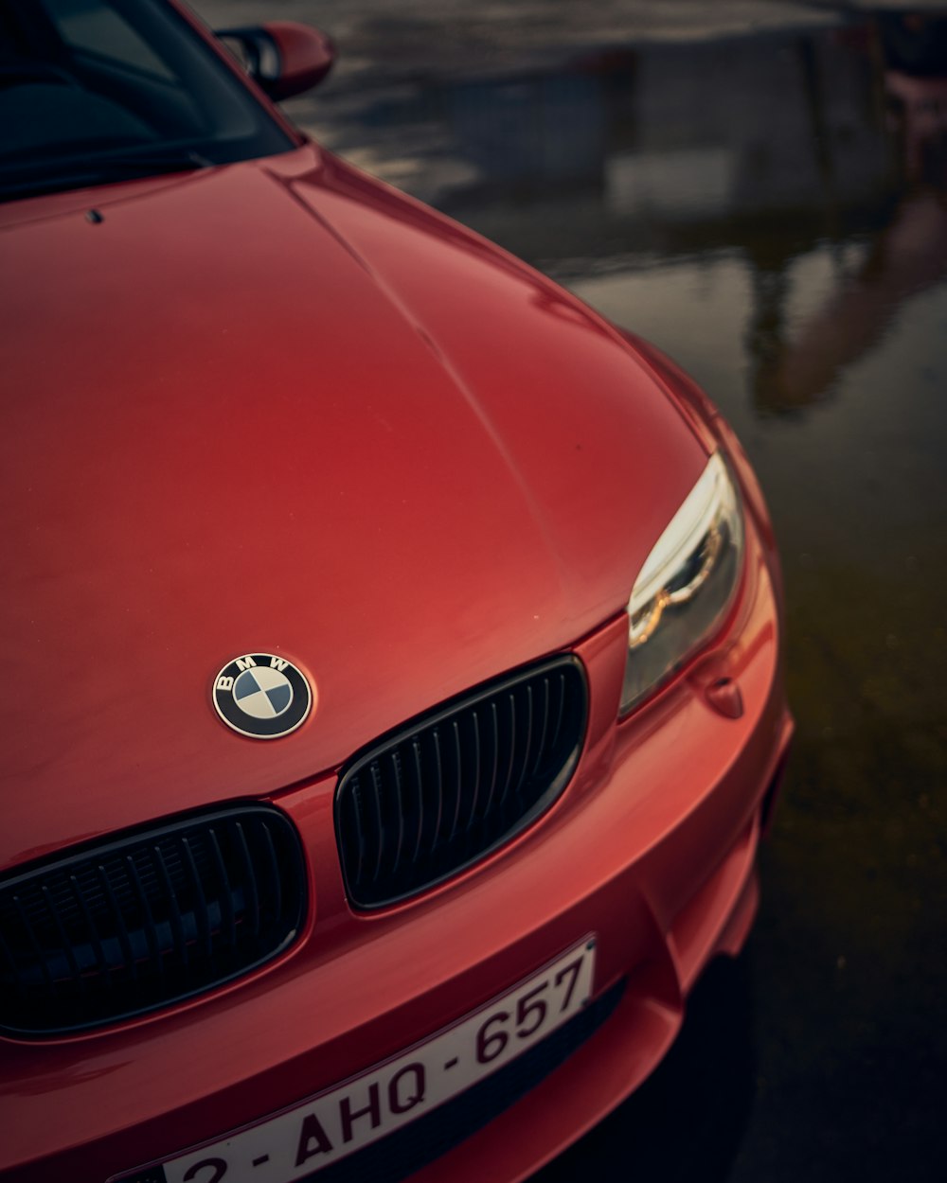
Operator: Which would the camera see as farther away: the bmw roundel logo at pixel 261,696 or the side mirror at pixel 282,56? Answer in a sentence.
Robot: The side mirror is the more distant one.
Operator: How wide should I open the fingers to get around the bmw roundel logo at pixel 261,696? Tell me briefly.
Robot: Maybe 9 centimeters.
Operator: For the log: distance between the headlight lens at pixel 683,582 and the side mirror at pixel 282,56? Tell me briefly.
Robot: 140 centimeters
